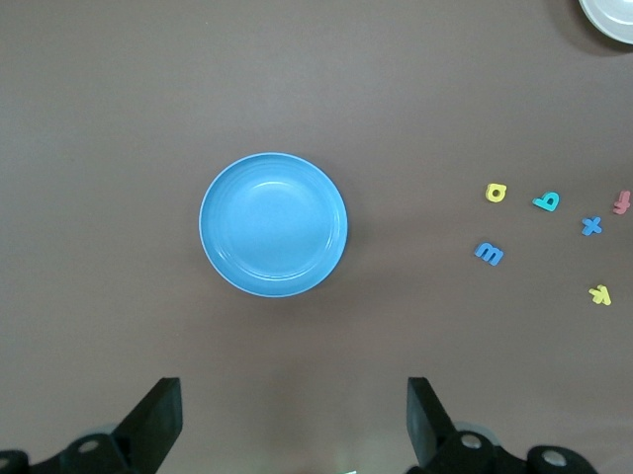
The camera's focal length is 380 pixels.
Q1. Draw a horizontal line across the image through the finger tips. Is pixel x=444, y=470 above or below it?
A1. below

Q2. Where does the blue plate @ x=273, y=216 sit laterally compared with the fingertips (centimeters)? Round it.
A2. 5 to the left

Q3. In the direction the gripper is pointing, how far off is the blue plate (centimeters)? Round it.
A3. 37

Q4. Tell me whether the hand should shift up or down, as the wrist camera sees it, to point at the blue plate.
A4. up

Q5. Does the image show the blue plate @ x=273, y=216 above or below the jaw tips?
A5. above

